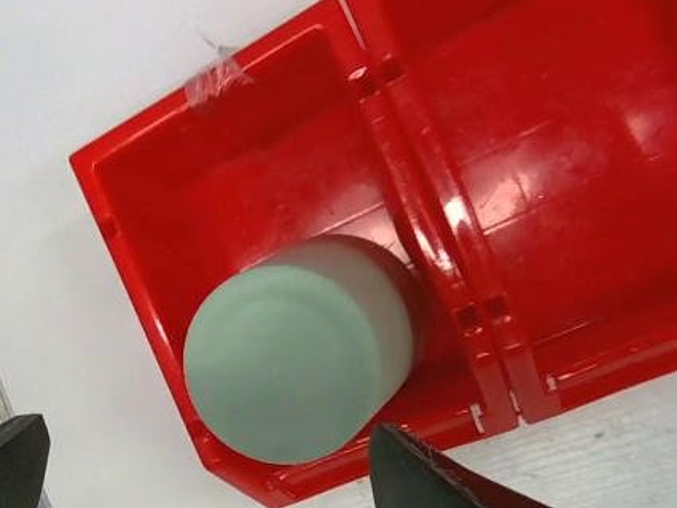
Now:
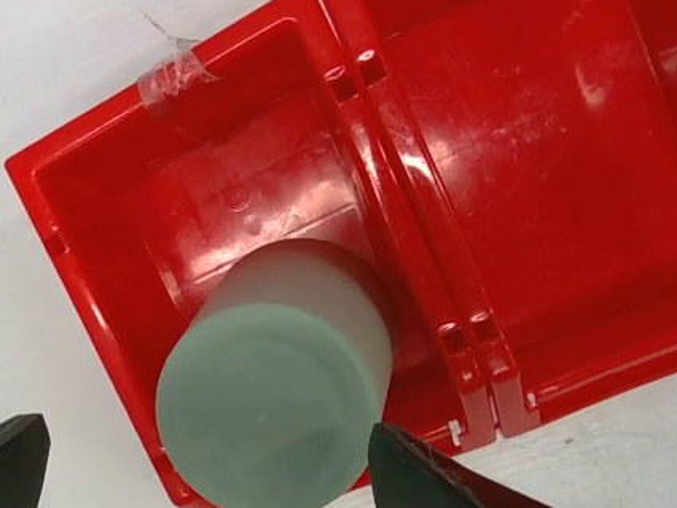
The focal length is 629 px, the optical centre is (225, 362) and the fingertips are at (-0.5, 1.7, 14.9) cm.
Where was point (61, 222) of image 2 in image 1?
[115, 209]
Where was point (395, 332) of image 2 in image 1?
[420, 323]
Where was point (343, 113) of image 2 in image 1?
[365, 111]
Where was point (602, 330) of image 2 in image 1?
[627, 322]
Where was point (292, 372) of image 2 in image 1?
[302, 329]
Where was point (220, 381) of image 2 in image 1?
[238, 338]
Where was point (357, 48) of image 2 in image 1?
[379, 51]
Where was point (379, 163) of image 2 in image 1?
[398, 156]
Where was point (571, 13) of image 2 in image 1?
[597, 20]
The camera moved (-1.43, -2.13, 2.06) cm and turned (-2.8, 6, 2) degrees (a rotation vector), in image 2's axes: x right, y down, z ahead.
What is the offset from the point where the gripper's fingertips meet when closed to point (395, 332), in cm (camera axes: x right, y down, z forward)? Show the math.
In image 1: (420, 323)
Lens distortion: small
With the camera's turn undone = (420, 323) rotated by (2.8, -6, -2) degrees = (349, 288)
Parallax in x = 349 - 395 = -46 px
Pixels from centre = 349 - 225 = 124 px
Depth = (focal length * move right - pixels from centre * move ahead) / parallax = (629 * (-1.43) - 124 * 2.06) / (-46) = (-899.47 - 255.44) / (-46) = -1154.91 / (-46) = 25.1 cm
Right of the camera = (x - centre x) * depth / focal length = (395 - 225) * 25.1 / 629 = 6.8 cm
Down from the camera = (y - centre y) * depth / focal length = (332 - 362) * 25.1 / 629 = -1.2 cm
From the fingertips = (right, down, depth) - fingertips = (6.8, -1.2, 25.1) - (-0.5, 1.7, 14.9) = (7.3, -2.9, 10.2) cm
Would closing now pinch that exact spot? no
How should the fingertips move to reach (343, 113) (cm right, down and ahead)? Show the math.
In image 1: (365, 111)
Lens distortion: small
With the camera's turn undone = (365, 111) rotated by (2.8, -6, -2) degrees = (290, 76)
Parallax in x = 290 - 343 = -53 px
Pixels from centre = 290 - 225 = 65 px
Depth = (focal length * move right - pixels from centre * move ahead) / parallax = (629 * (-1.43) - 65 * 2.06) / (-53) = (-899.47 - 133.9) / (-53) = -1033.37 / (-53) = 19.5 cm
Right of the camera = (x - centre x) * depth / focal length = (343 - 225) * 19.5 / 629 = 3.7 cm
Down from the camera = (y - centre y) * depth / focal length = (113 - 362) * 19.5 / 629 = -7.7 cm
From the fingertips = (right, down, depth) - fingertips = (3.7, -7.7, 19.5) - (-0.5, 1.7, 14.9) = (4.2, -9.4, 4.6) cm
Would closing now pinch that exact spot? no
